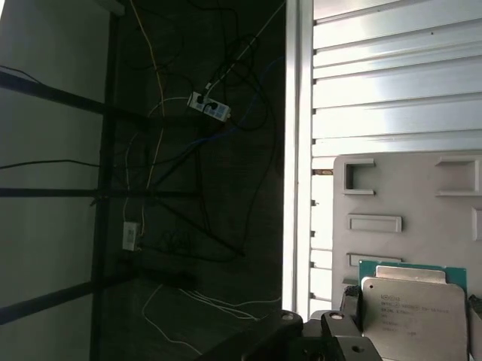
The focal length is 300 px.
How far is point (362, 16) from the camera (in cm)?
33.3
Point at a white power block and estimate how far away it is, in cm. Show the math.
Position in the image: (131, 227)
Edge pixels: (129, 250), (132, 222)
Span in pixels = sqrt((132 - 129)**2 + (250 - 222)**2) = 28 px
Real span ~ 14.1 cm
Distance = focal length * real span / span in pixels = 300 * 14.1 / 28 = 151.1 cm
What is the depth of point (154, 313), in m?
1.431
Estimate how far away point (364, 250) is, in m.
0.320
